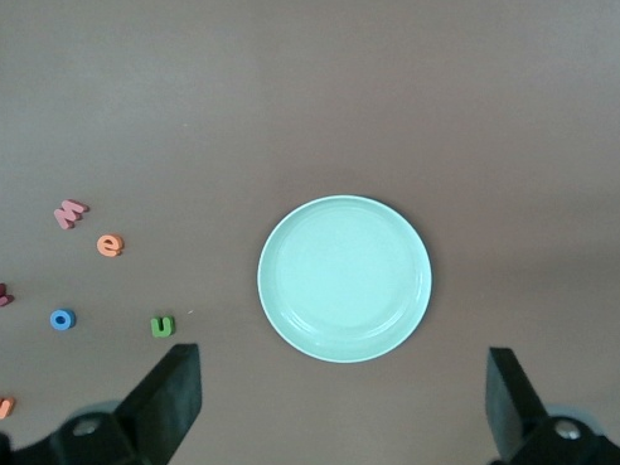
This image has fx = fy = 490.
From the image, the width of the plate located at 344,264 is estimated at 7.7 inches.
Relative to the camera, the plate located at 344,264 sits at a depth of 22.5 inches.
